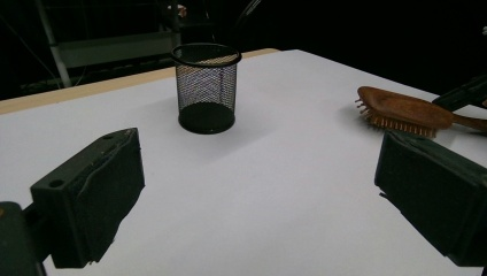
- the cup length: 128 mm
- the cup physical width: 75 mm
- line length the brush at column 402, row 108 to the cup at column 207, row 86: 279 mm
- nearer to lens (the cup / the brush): the cup
